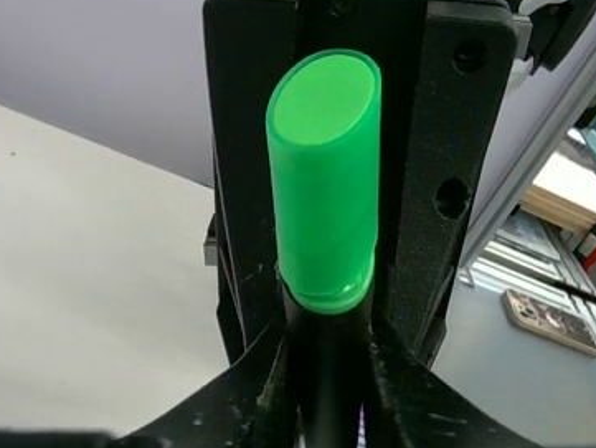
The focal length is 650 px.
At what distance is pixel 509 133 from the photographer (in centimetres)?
81.4

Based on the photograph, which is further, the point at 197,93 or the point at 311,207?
the point at 197,93

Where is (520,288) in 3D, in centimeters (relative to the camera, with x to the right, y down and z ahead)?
(33.4, 9.6, 95.1)

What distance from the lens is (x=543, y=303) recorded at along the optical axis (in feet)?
2.98

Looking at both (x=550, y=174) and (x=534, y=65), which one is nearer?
(x=534, y=65)

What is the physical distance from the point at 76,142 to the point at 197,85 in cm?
15.7

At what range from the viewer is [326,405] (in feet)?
0.41

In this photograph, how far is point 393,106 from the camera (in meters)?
0.16

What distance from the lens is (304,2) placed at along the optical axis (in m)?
0.15

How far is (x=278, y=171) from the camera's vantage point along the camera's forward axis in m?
0.10

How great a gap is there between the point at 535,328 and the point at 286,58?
0.79m

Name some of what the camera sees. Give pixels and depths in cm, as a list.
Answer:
- bright green cap (324, 182): 9.3 cm
- dark-bodied pen (326, 405): 12.5 cm

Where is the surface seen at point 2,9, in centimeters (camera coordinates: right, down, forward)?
(-33.5, -24.4, 75.6)

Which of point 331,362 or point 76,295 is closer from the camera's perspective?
point 331,362

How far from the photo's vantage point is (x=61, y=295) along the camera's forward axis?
21.79 inches

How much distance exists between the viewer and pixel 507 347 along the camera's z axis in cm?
79.3

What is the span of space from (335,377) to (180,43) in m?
0.71

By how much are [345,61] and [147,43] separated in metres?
0.72
